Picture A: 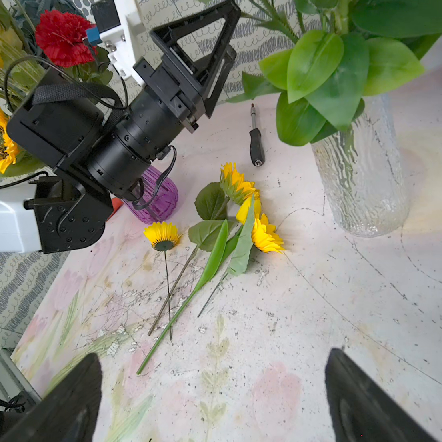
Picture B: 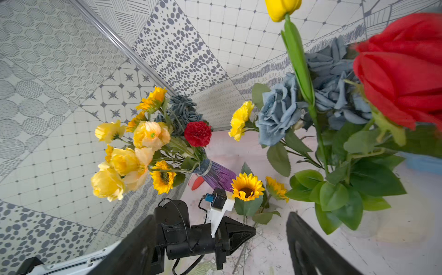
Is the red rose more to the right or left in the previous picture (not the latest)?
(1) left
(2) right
1
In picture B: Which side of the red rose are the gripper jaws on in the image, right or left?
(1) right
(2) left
2
